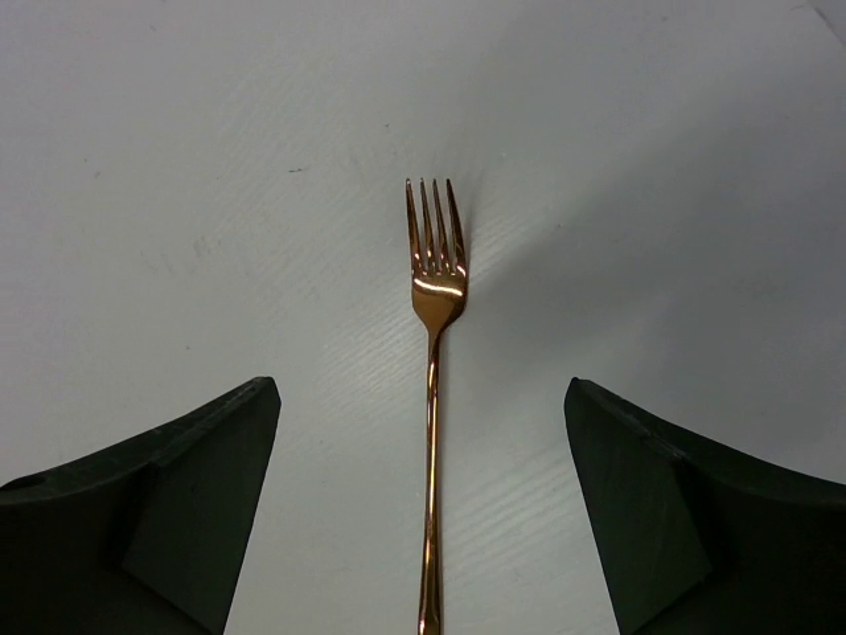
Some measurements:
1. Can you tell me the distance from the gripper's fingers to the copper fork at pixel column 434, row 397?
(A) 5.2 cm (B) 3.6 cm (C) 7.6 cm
(C)
